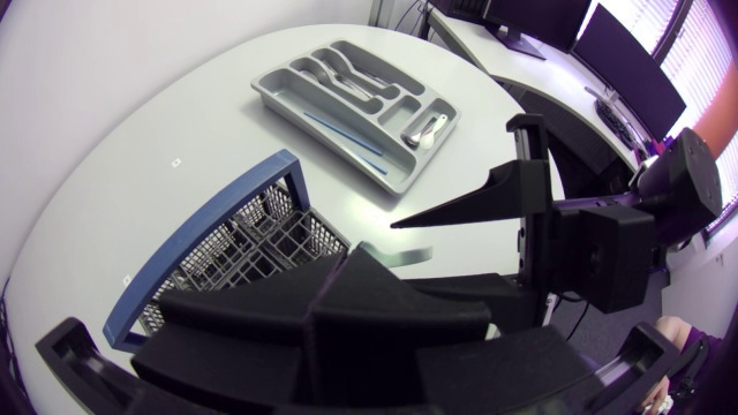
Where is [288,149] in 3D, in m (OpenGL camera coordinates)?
(-0.123, 0.069, -0.450)

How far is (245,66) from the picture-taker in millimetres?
569

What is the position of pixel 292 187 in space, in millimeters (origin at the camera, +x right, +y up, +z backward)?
(-56, 1, -219)

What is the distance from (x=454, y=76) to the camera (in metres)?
0.676

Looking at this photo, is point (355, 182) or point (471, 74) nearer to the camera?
point (355, 182)

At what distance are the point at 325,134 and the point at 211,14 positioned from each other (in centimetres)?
50.1

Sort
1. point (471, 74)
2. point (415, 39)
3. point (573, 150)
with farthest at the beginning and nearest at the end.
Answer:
point (573, 150) → point (415, 39) → point (471, 74)

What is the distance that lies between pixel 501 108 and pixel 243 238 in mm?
706

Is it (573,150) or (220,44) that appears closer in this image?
(220,44)

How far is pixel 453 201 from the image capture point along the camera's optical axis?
0.134m

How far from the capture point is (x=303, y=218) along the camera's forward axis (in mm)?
257

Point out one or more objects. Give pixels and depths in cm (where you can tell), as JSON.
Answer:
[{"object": "basket", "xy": [249, 235], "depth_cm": 24.0}, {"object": "organizer", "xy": [288, 98]}]

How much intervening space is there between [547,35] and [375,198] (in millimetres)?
1288

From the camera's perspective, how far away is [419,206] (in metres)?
0.426

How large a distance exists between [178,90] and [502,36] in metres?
1.368

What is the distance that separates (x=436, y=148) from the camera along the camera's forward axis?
1.511ft

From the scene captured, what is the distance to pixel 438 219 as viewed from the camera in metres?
0.138

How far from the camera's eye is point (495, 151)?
53.3cm
